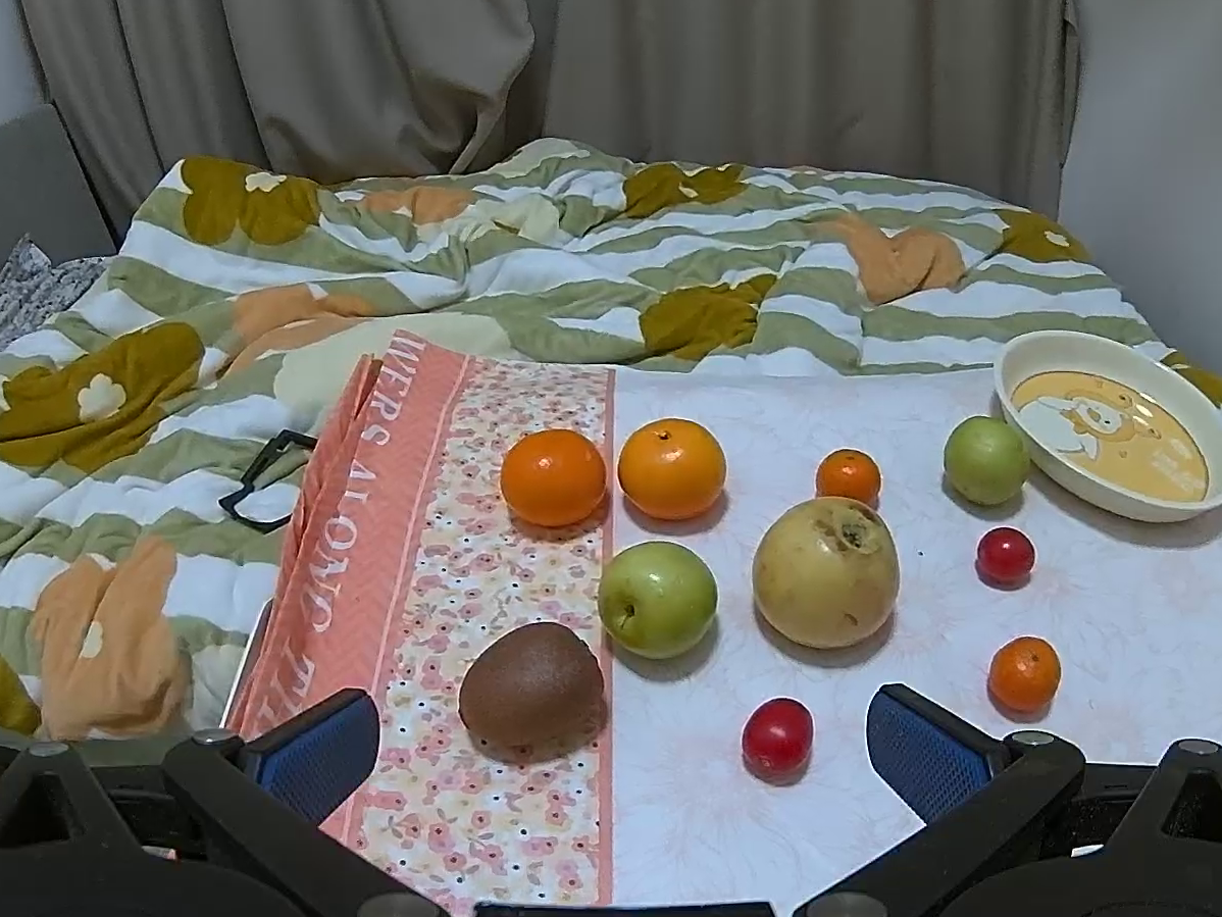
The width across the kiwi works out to 64mm.
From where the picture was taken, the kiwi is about 315mm away.
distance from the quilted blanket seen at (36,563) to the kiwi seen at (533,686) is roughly 721mm
